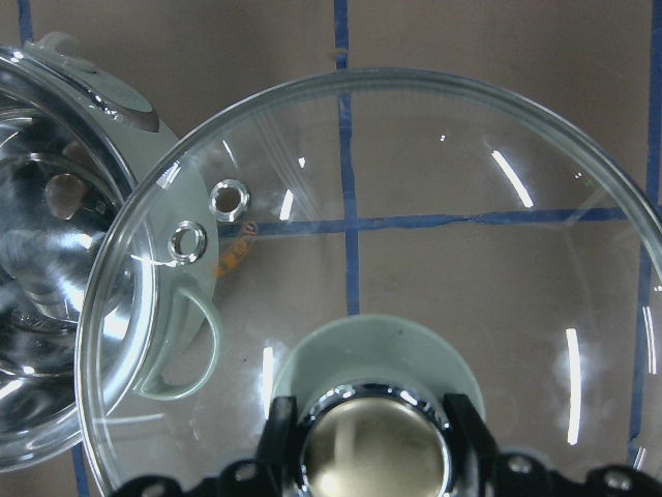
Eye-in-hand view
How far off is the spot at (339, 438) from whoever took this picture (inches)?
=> 5.3 in
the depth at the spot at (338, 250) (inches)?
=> 15.1 in
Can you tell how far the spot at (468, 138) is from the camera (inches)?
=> 14.4 in
